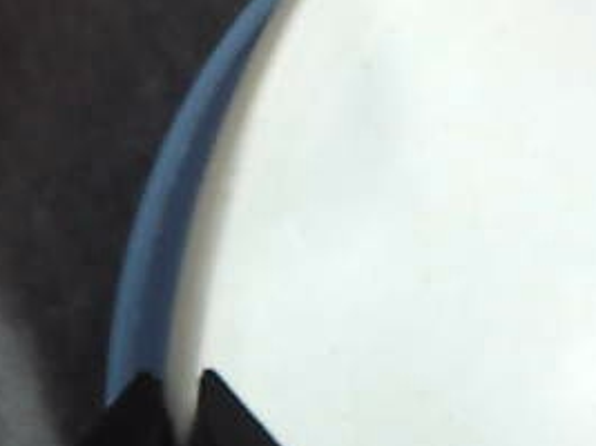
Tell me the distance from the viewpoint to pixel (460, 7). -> Looks like 16.9 centimeters.
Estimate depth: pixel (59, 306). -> Approximately 17.8 centimeters.
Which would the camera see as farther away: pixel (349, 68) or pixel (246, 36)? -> The more distant is pixel (246, 36).
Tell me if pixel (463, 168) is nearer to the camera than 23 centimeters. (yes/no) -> Yes.
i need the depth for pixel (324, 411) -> 16.0 centimeters from the camera.
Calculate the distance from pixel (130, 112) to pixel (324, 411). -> Around 6.4 centimeters, point to point.
